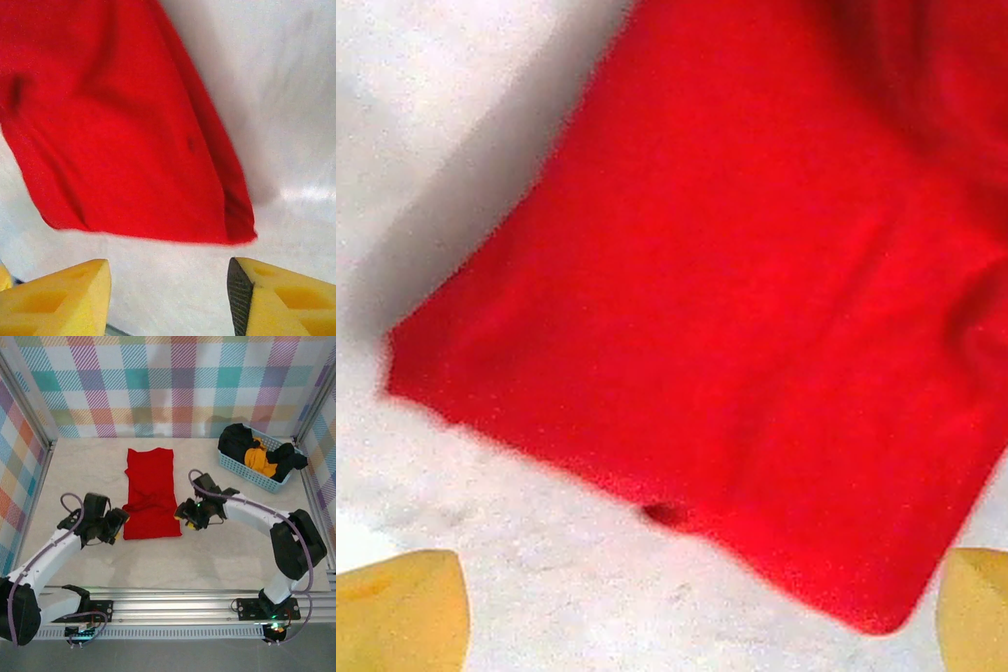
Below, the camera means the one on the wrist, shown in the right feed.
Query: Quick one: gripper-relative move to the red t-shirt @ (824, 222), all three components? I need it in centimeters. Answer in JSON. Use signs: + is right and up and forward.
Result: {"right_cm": 3.3, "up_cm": 0.4, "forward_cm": 11.9}
